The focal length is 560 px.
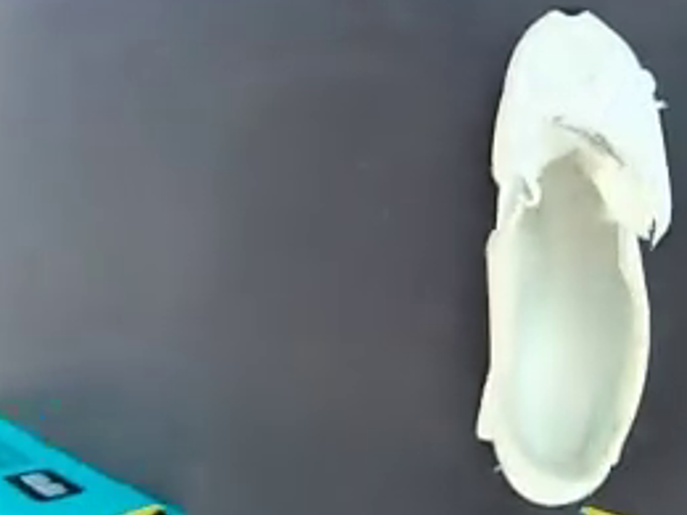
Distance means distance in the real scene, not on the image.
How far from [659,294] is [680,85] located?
0.480 feet

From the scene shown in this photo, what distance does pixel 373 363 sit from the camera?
14.60 inches

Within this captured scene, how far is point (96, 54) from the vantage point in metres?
0.53

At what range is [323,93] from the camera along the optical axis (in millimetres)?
415

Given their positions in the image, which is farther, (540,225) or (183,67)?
(183,67)

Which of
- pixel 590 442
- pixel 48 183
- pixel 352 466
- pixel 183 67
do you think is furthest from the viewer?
pixel 48 183

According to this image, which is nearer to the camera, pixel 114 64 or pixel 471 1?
pixel 471 1

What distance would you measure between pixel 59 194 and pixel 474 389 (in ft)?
1.43

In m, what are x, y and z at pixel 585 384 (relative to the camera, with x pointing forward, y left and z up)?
(0.253, -0.119, -0.061)

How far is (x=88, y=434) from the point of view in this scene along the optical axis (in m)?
0.46

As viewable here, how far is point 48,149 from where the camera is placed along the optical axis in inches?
20.90

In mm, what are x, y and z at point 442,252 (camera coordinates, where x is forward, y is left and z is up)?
(365, -65, 4)

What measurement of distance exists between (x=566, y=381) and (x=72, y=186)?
0.47 metres

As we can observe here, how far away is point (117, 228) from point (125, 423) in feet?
0.56

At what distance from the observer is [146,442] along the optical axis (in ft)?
1.42

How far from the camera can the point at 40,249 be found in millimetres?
512

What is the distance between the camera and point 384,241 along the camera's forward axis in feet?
1.25

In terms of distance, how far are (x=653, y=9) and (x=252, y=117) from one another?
320 millimetres

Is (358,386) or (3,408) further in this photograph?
(3,408)

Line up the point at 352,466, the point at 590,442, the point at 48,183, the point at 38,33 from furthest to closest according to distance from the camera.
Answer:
1. the point at 38,33
2. the point at 48,183
3. the point at 352,466
4. the point at 590,442

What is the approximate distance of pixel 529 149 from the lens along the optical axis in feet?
0.83

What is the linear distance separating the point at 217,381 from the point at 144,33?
34.8 cm

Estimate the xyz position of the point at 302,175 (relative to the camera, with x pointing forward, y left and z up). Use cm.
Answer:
(41.1, 3.0, 6.1)
